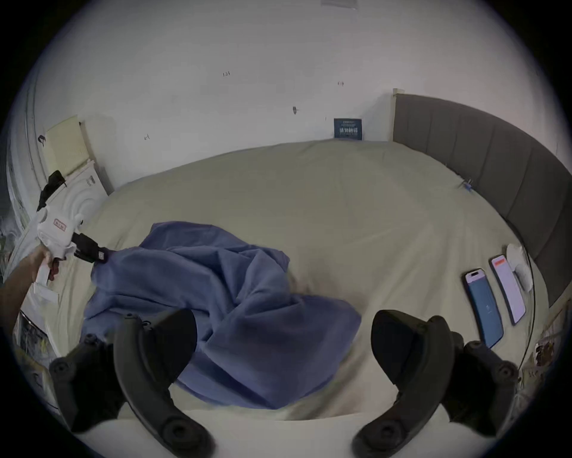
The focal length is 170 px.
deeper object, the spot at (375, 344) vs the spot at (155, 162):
spot at (155, 162)
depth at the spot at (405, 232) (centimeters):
26.9
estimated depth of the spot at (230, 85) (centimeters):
65.9
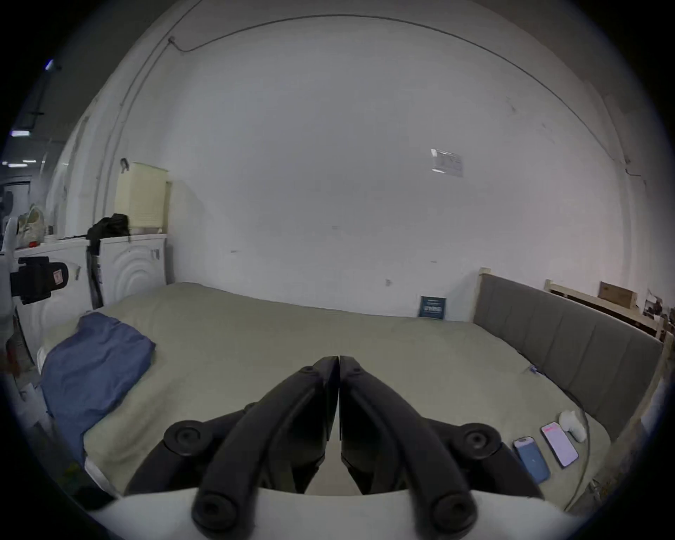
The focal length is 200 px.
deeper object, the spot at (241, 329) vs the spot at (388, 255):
spot at (388, 255)
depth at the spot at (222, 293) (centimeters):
111.9
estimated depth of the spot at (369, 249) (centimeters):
112.4
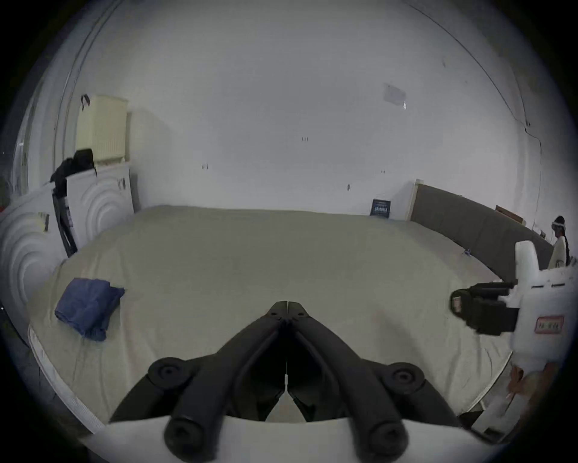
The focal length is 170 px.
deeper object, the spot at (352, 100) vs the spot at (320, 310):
spot at (352, 100)
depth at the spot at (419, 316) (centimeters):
31.7
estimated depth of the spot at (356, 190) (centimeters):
113.1
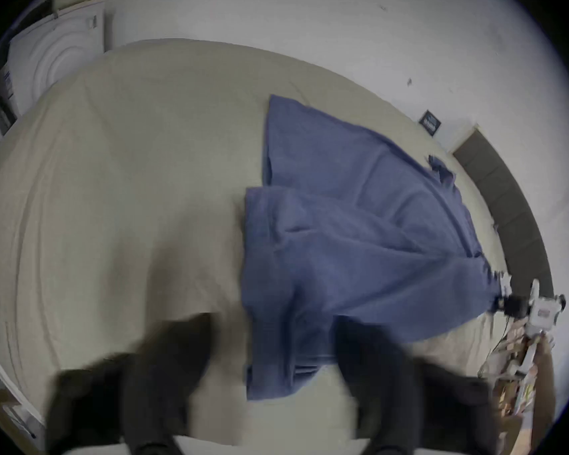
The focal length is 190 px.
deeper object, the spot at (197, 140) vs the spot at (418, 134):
spot at (418, 134)
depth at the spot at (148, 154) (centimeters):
14.3
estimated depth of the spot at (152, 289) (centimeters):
10.1
